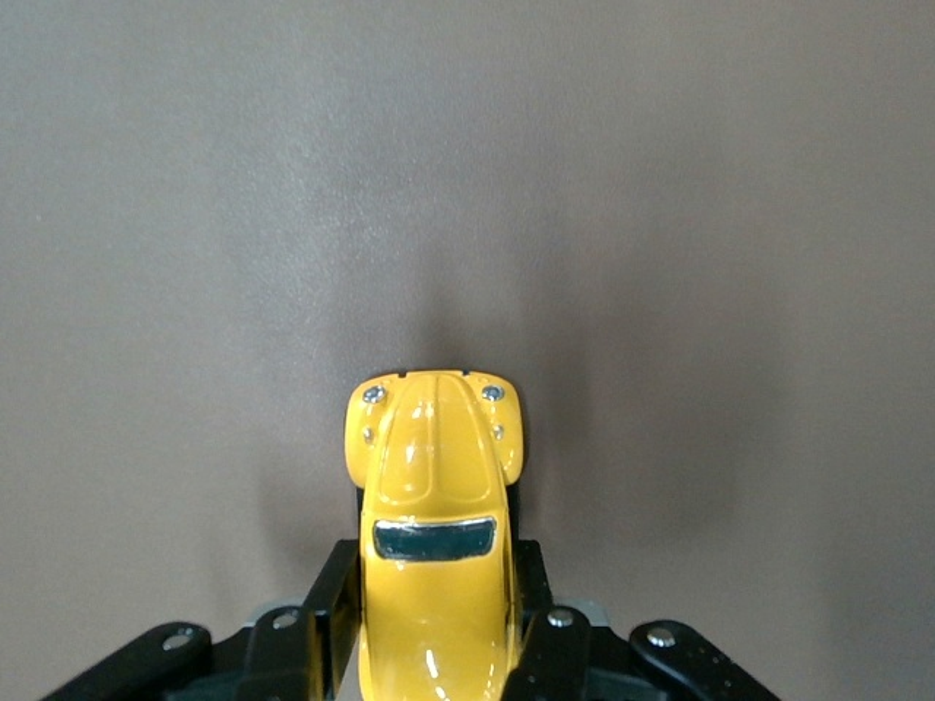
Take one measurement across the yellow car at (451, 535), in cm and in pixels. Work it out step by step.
True size ≈ 3.7 cm
Opposite edges: (360, 535), (510, 535)
Size in the image = 510 - 360 = 150 px
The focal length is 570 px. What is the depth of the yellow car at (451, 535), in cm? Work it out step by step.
Depth = focal length × true size / size in the image = 570 × 3.7 / 150 = 14.1 cm
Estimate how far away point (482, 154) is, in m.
0.152
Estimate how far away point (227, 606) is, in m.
0.162
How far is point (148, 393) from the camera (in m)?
0.156
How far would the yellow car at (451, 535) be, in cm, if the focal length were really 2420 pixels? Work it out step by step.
Depth = focal length × true size / size in the image = 2420 × 3.7 / 150 = 59.7 cm
